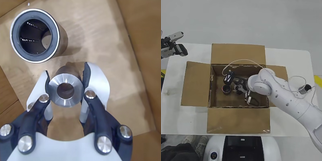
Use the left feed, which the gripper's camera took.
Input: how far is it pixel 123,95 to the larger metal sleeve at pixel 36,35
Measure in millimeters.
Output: 163 mm
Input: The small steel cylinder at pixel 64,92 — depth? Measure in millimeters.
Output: 114 mm
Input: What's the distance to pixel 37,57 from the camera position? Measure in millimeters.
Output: 97 mm
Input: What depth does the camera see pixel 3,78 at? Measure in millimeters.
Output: 169 mm
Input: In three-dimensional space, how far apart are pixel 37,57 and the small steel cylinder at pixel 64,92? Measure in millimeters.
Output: 45 mm
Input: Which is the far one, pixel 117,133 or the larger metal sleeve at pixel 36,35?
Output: the larger metal sleeve at pixel 36,35
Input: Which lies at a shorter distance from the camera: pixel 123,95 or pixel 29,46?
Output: pixel 29,46
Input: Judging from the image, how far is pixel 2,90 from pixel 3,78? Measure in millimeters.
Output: 22 mm
